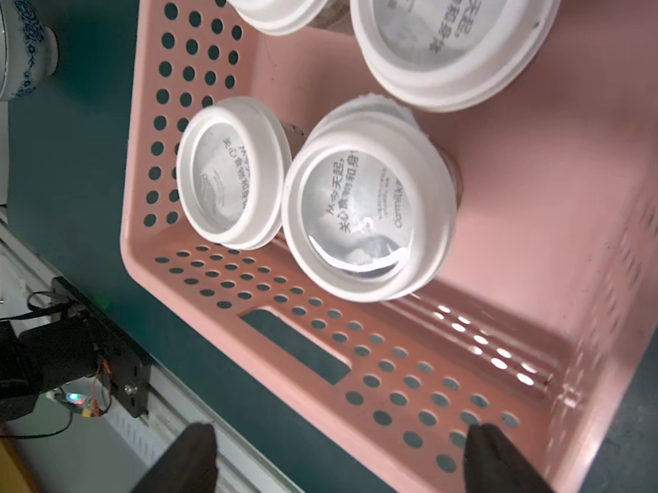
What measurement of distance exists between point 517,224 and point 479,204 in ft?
0.07

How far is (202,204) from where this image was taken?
0.21 m

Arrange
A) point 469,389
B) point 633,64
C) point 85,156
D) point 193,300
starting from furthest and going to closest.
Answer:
point 85,156 > point 193,300 > point 469,389 > point 633,64

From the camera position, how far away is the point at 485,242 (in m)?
0.21

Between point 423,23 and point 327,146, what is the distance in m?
0.05

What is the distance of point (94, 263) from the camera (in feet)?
1.48

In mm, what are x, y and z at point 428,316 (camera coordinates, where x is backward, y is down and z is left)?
(-226, 35, -56)

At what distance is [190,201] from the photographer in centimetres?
20.9

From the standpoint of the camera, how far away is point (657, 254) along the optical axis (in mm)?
110

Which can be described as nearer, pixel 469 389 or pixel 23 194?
pixel 469 389

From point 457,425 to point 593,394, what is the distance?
0.06m

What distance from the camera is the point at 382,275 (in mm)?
164

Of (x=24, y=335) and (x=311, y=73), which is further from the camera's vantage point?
(x=24, y=335)

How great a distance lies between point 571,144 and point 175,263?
0.22 meters

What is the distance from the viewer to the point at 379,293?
0.524ft

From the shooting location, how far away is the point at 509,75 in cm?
13.1

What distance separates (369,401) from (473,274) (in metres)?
0.08

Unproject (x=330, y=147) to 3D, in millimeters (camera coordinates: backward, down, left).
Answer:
(-157, -37, -1)

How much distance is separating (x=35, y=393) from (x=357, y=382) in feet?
1.12

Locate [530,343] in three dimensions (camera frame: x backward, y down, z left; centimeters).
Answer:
(-19.8, 4.3, -9.8)

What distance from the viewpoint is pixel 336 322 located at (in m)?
0.23

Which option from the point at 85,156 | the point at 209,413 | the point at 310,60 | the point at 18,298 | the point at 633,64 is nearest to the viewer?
the point at 633,64

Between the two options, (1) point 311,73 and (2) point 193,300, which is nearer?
(2) point 193,300
